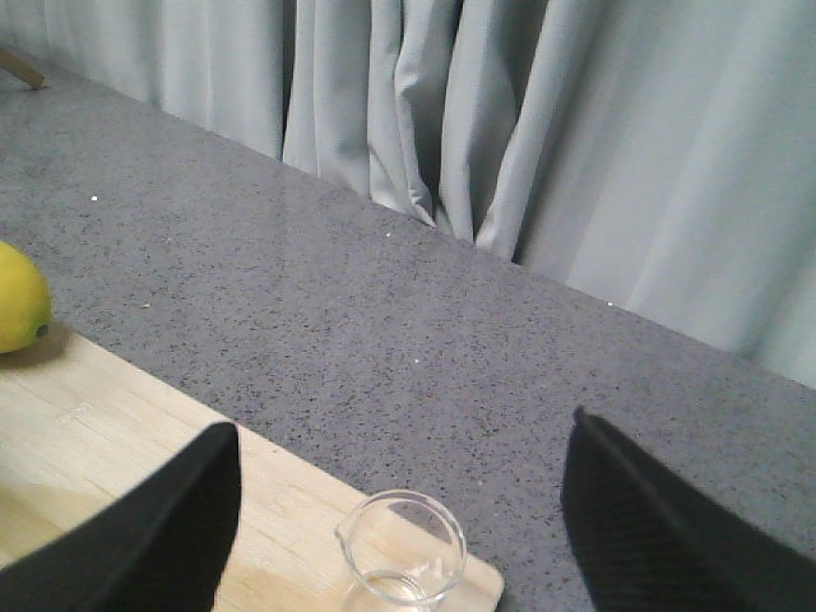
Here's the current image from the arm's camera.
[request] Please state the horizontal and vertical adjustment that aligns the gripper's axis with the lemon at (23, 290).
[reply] It's 21.4 cm left and 5.1 cm down.
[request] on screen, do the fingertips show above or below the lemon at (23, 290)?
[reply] In the frame, the fingertips are below the lemon at (23, 290).
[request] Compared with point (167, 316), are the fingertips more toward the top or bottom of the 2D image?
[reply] The fingertips are nearer the bottom of the 2D image than point (167, 316).
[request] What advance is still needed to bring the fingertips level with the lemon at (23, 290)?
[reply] About 23.3 cm along the axis.
